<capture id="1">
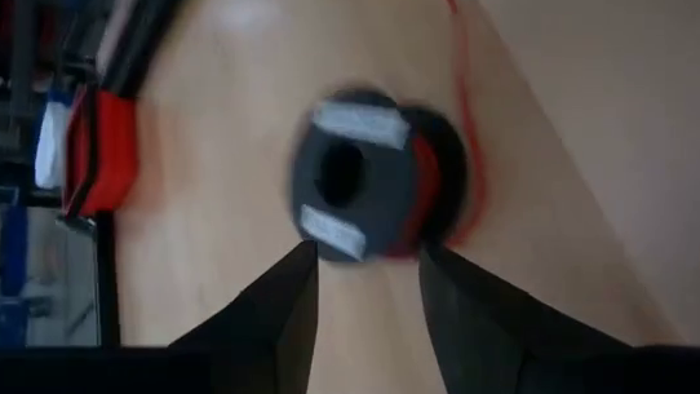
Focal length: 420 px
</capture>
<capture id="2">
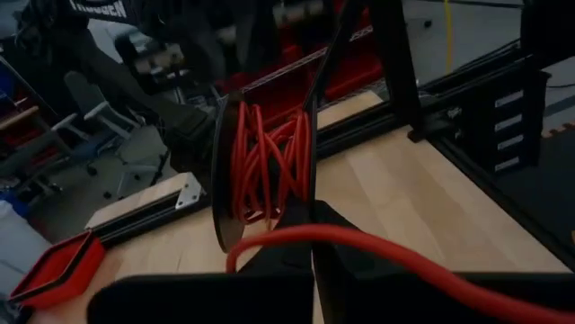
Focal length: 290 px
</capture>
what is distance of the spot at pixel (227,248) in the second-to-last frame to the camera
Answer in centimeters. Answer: 29.2
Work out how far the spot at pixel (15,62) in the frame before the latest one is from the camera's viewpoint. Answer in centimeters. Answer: 279.7
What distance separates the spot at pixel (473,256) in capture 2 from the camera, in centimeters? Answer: 27.9
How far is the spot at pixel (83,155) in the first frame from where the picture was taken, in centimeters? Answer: 48.7
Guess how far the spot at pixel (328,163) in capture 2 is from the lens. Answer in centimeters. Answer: 49.8
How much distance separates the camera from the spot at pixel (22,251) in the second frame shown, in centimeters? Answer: 198.8
